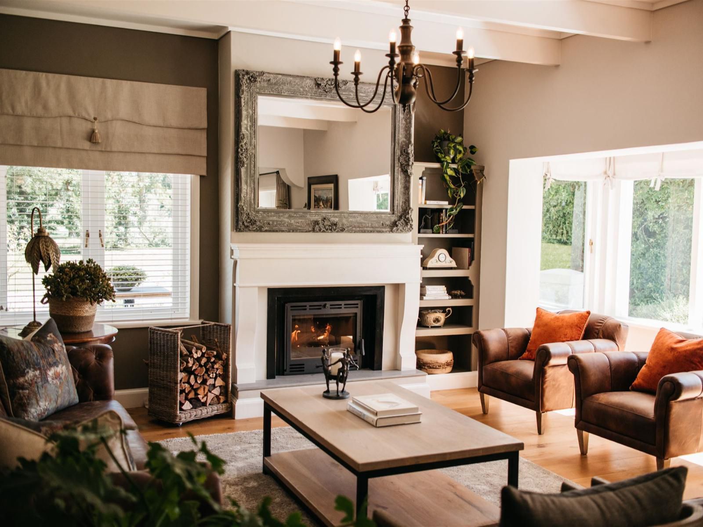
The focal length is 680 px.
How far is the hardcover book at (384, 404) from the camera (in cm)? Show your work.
Edge pixels: (348, 402), (420, 412)
Real size ≈ 36.0 cm
Apparent size = √((420 - 348)² + (412 - 402)²) = 73 px
Distance = focal length × real size / apparent size = 680 × 36.0 / 73 = 335.3 cm
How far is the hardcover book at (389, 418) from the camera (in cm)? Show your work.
Edge pixels: (347, 410), (420, 421)
Real size ≈ 35.9 cm
Apparent size = √((420 - 347)² + (421 - 410)²) = 74 px
Distance = focal length × real size / apparent size = 680 × 35.9 / 74 = 329.9 cm
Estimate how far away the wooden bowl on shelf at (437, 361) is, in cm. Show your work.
Edge pixels: (416, 361), (454, 361)
Real size ≈ 32.9 cm
Apparent size = 454 - 416 = 38 px
Distance = focal length × real size / apparent size = 680 × 32.9 / 38 = 588.7 cm
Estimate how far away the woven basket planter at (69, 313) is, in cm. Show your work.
Edge pixels: (49, 312), (96, 312)
Real size ≈ 27.7 cm
Apparent size = 96 - 49 = 47 px
Distance = focal length × real size / apparent size = 680 × 27.7 / 47 = 400.8 cm
